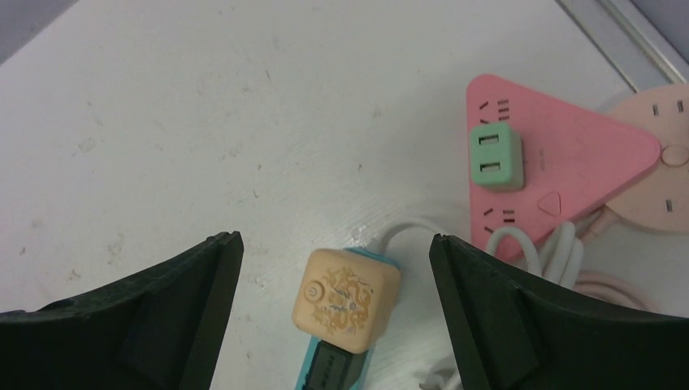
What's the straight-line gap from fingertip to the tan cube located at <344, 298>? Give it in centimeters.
9.8
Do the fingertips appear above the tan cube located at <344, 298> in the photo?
yes
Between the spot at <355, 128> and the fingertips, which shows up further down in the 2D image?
the fingertips
